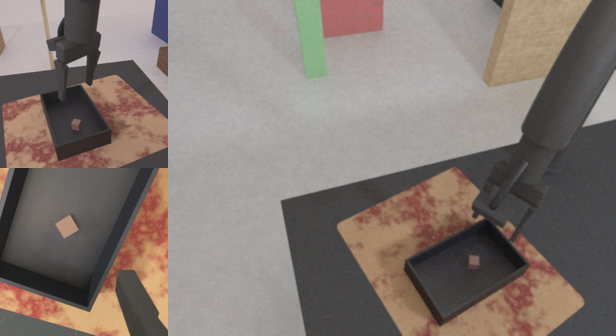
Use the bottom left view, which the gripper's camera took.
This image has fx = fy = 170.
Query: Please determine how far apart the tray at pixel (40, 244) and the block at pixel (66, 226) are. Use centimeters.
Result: roughly 4.8 centimeters
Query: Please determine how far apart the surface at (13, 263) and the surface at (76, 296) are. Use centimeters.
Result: roughly 9.5 centimeters
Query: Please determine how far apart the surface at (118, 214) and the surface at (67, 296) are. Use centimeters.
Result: roughly 12.0 centimeters
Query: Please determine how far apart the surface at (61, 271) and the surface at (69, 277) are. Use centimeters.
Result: roughly 1.5 centimeters
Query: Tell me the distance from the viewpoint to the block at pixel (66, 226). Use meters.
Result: roughly 0.195 meters
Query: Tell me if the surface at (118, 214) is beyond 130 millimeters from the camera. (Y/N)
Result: Y
